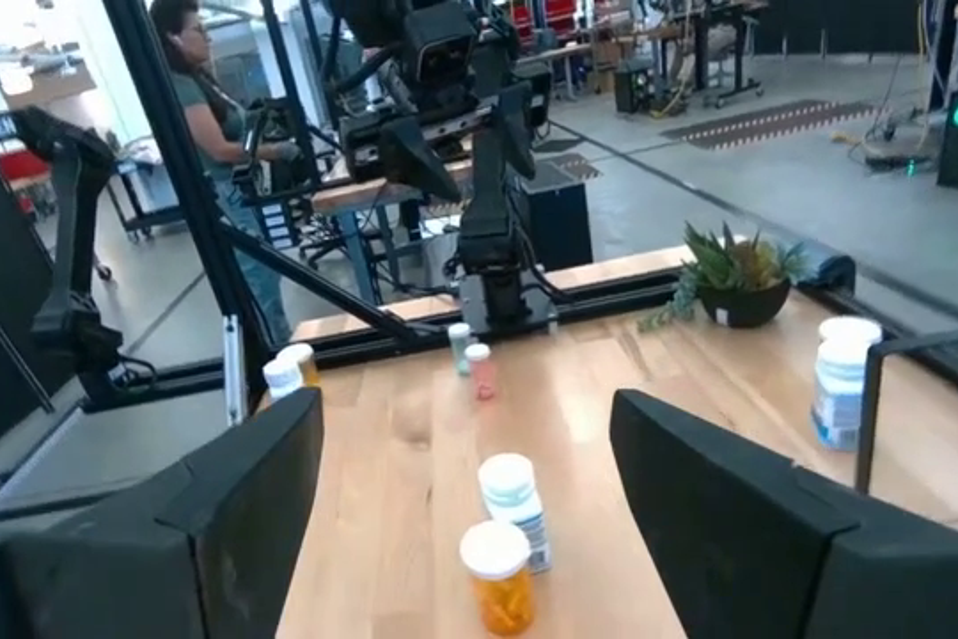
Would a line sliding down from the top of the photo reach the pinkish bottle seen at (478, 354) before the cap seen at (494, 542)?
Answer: yes
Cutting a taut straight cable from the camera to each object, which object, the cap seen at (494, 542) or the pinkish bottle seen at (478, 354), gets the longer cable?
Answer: the pinkish bottle
